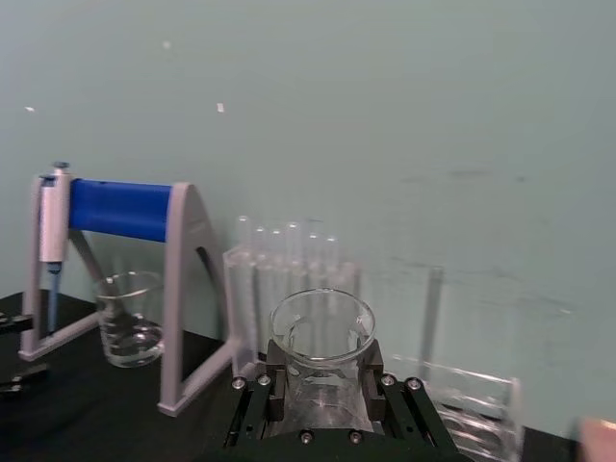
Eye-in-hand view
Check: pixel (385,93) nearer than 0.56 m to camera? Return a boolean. True
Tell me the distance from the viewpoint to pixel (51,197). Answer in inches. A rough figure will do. 20 in.
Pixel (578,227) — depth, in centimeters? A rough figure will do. 35 cm.
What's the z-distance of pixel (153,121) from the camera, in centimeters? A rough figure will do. 55 cm.
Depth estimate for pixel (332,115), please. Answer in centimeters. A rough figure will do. 42 cm.
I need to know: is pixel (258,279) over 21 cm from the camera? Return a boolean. True
